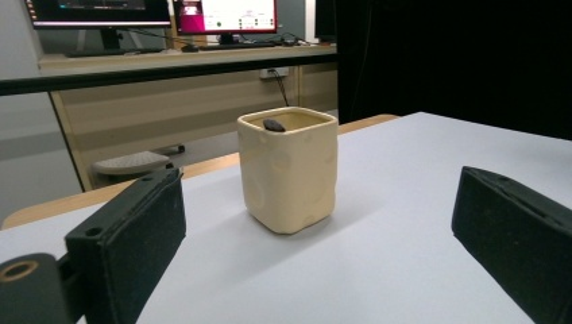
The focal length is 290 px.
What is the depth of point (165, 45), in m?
1.902
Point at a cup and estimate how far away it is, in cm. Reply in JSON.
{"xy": [289, 158], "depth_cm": 25.2}
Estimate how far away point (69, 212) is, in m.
0.345
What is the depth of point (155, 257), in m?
0.076
